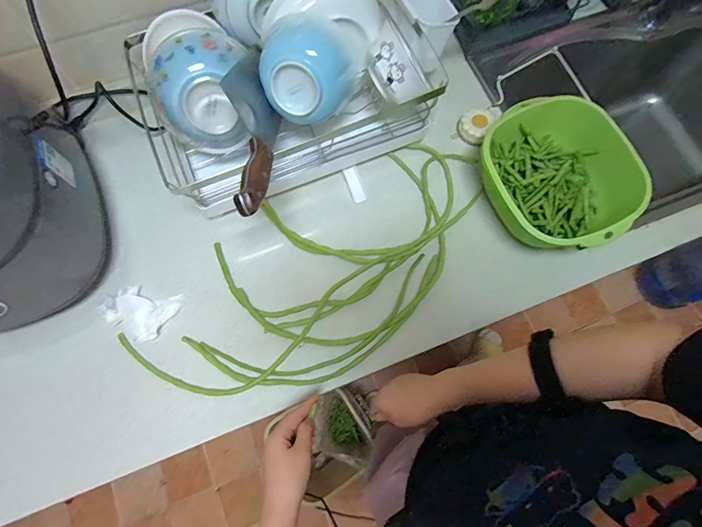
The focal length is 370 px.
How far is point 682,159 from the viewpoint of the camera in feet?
3.038

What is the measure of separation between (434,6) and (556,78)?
0.364 m

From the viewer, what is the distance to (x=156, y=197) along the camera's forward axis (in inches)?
24.74

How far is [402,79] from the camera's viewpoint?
528 millimetres

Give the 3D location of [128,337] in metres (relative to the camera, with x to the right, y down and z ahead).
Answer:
(-0.331, 0.112, 0.545)

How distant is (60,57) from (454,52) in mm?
656

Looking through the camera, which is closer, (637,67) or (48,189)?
(48,189)

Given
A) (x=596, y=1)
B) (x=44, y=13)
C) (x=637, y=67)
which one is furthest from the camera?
(x=637, y=67)

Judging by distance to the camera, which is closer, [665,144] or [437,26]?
[437,26]

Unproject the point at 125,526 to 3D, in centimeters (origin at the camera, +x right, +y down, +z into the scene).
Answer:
(-67.7, 78.9, 106.1)

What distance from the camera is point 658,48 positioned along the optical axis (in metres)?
0.824

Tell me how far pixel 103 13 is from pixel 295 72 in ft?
0.994

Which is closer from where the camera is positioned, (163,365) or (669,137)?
(163,365)

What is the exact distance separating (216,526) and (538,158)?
128.2cm

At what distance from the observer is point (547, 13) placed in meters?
0.732

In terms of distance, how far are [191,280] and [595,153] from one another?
25.43 inches

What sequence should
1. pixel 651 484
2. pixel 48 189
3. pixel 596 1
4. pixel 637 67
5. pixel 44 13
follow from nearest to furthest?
pixel 651 484 → pixel 48 189 → pixel 44 13 → pixel 596 1 → pixel 637 67

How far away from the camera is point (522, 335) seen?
1.237m

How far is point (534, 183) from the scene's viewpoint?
1.944 ft

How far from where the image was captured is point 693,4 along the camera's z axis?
76.4 centimetres

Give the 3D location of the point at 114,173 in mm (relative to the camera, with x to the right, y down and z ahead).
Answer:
(-397, -147, 634)

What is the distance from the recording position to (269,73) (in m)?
0.504

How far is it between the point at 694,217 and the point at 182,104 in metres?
1.306
